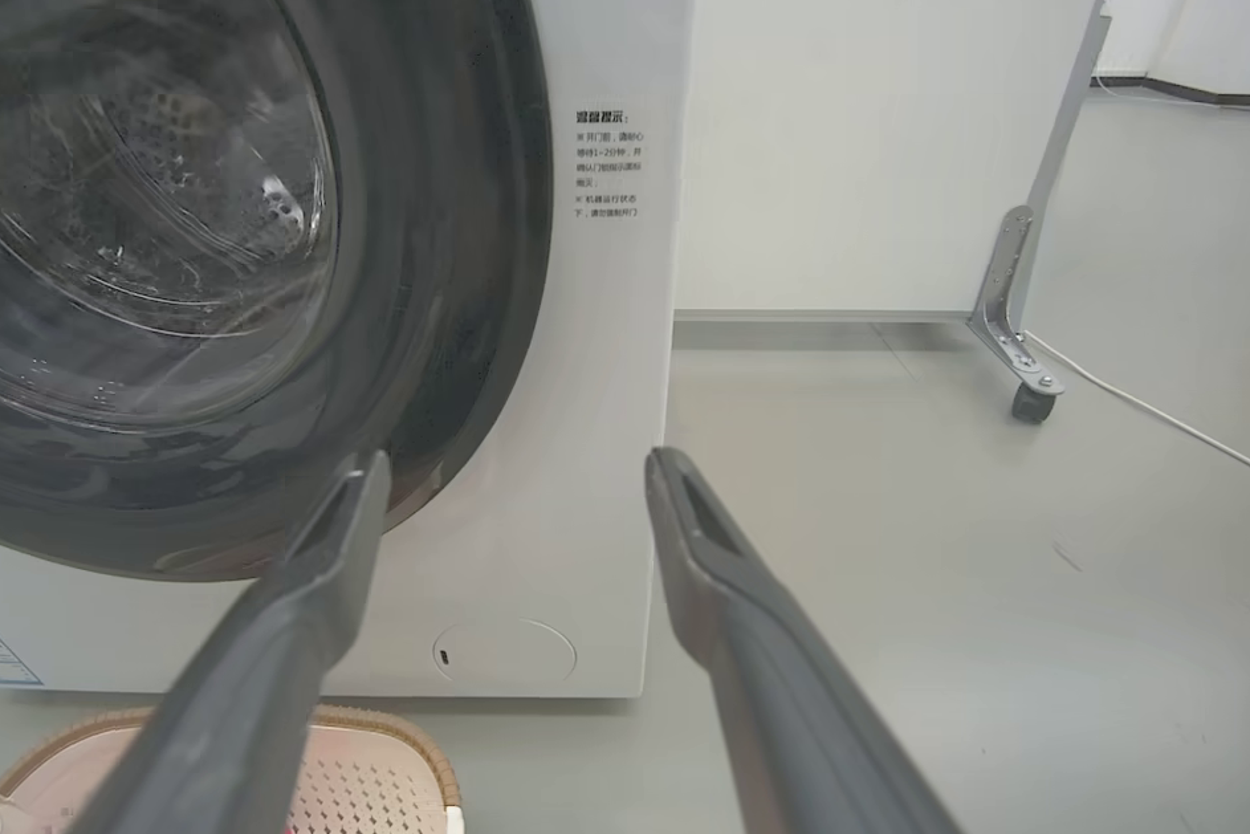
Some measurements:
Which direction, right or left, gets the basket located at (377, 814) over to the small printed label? right
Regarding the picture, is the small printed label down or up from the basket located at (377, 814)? up
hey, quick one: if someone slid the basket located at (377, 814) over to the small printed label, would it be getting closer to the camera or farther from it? closer
